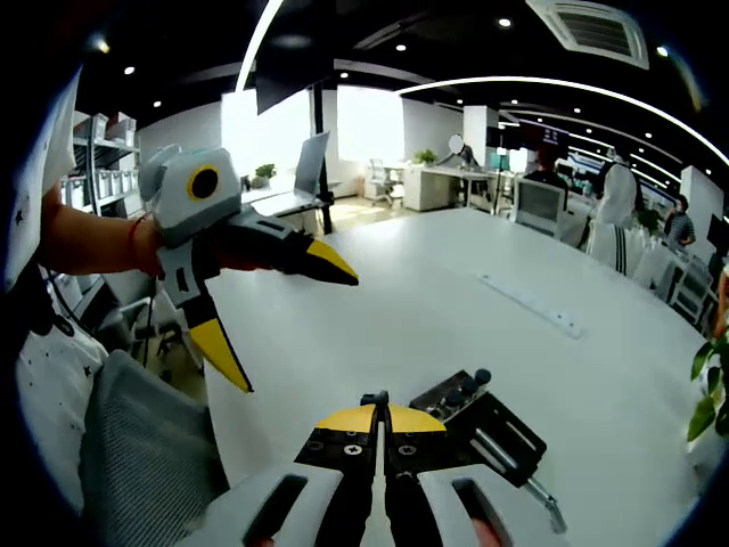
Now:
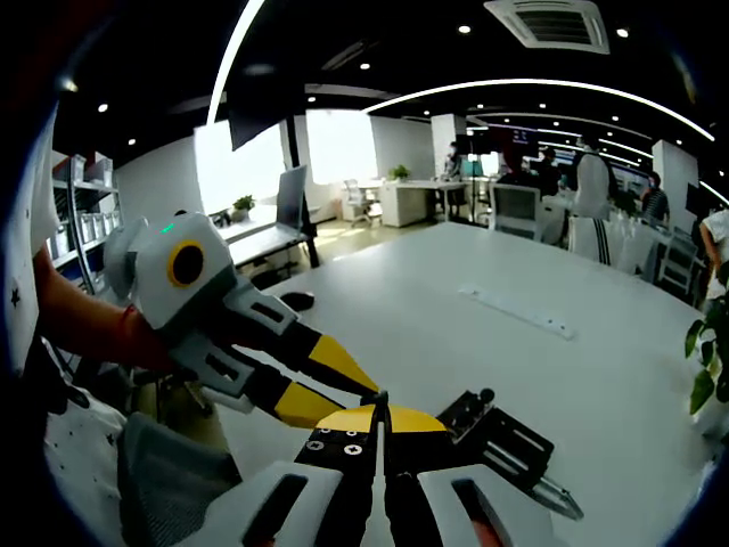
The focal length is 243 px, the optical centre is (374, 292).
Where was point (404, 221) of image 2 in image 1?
[425, 206]
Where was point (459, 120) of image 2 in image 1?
[492, 113]
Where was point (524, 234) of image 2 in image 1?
[544, 231]
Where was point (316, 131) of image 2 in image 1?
[346, 107]
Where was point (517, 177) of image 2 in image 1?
[544, 176]
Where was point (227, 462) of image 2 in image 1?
[204, 416]
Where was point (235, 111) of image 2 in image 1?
[263, 78]
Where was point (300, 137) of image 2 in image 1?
[327, 111]
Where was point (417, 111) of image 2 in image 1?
[450, 98]
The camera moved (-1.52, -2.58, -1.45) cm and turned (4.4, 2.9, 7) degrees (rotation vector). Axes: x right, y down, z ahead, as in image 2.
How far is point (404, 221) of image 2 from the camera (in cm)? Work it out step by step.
In image 1: (425, 206)
Lens distortion: small
With the camera's turn undone = (425, 206) rotated by (-4.4, -2.9, -7) degrees = (402, 222)
Disparity in x = 402 - 404 = -2 px, too small to triangulate
Depth by eye ≈ 414.9 cm
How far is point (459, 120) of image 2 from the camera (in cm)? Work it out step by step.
In image 1: (492, 113)
Lens distortion: too large to triangulate
Depth by eye ≈ 464.1 cm
